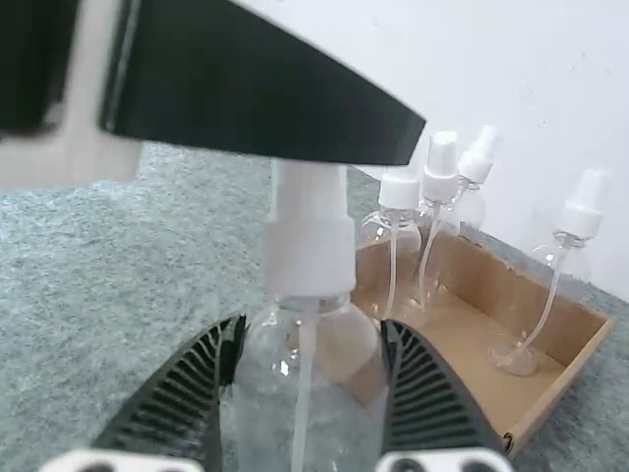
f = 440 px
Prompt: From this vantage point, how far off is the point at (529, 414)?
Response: 20.9 centimetres.

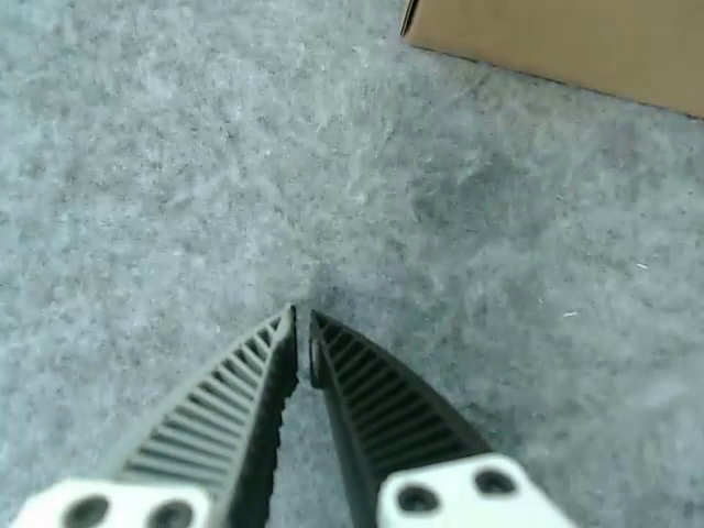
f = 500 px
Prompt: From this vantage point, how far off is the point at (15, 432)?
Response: 14.1 centimetres.

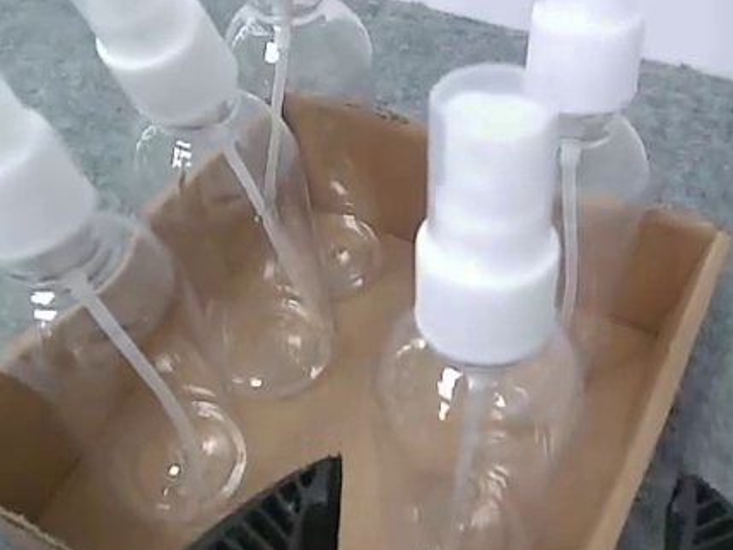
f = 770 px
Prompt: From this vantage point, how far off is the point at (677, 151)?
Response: 29.9 centimetres.

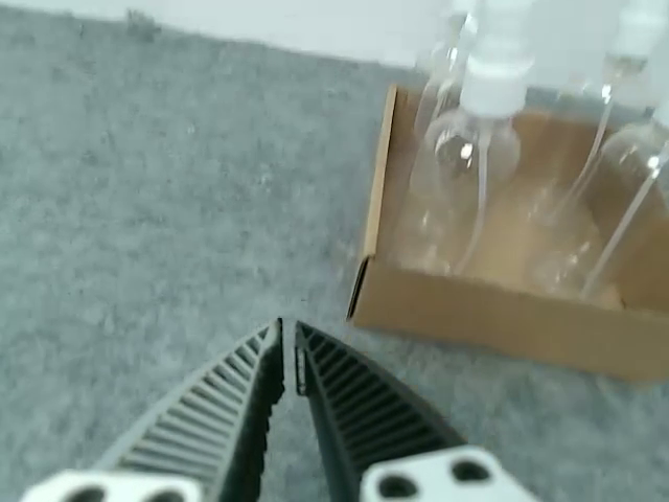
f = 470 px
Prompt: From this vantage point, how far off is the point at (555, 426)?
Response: 23.1 centimetres.

